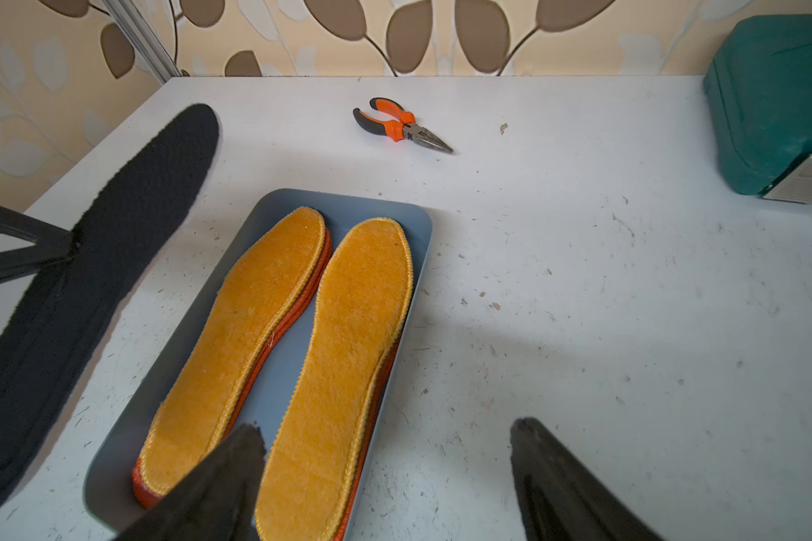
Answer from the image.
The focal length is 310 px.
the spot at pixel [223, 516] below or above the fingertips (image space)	below
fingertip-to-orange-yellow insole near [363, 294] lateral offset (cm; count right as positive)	-1.6
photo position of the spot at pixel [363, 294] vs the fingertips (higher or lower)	higher
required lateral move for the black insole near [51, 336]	left
